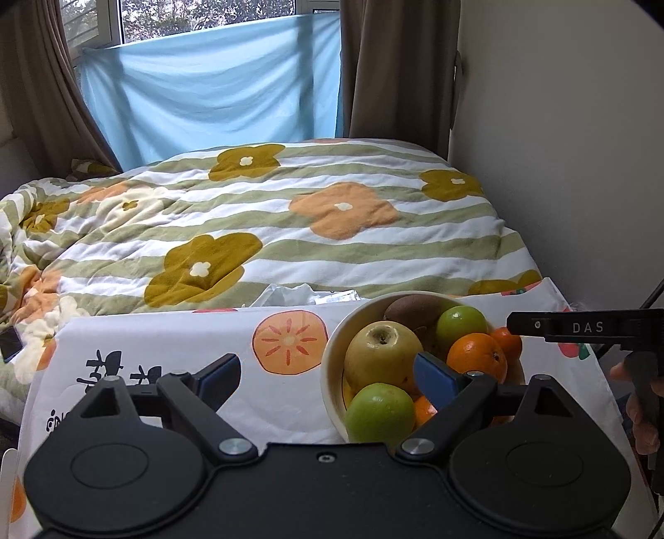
Q1. From the camera, how far is the blue sheet @ (x=216, y=91)? In inches, please.
A1. 46

Q2. From the camera, how far is pixel (x=288, y=422)? In inches, please.
A2. 10

Q3. From the camera, how far is the printed cloth @ (x=166, y=344)? In inches, please.
A3. 13

Q4. From the camera, how far is the bowl @ (x=332, y=373)? In inches, please.
A4. 11

Q5. From the camera, how far is the brown kiwi @ (x=411, y=309)? In inches, please.
A5. 12

